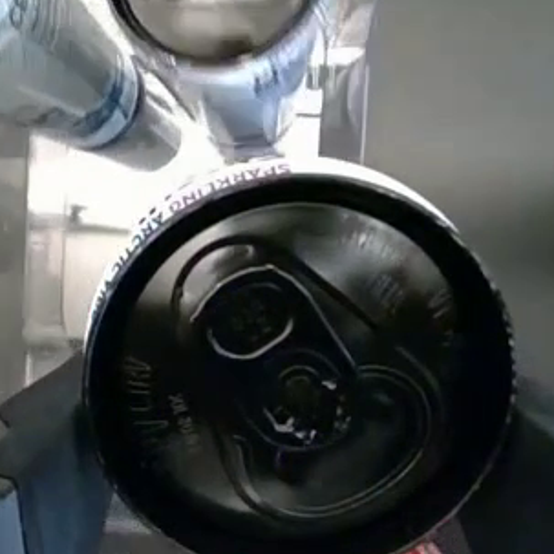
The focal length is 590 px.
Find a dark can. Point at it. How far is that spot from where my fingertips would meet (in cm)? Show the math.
Where the fingertips would meet: pixel (280, 355), depth ≈ 10.9 cm
Dark can: pixel (302, 368), depth ≈ 7.7 cm
Ahead = object depth - fingertip depth = 7.7 - 10.9 = -3.2 cm
Right of the fingertips ≈ 0.0 cm
Down from the fingertips ≈ -0.4 cm
Distance = √(ahead² + right² + down²) = √((-3.2)² + 0.0² + (-0.4)²) = 3.2 cm
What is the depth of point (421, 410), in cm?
7.8
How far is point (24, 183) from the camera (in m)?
0.31
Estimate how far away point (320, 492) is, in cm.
8.0
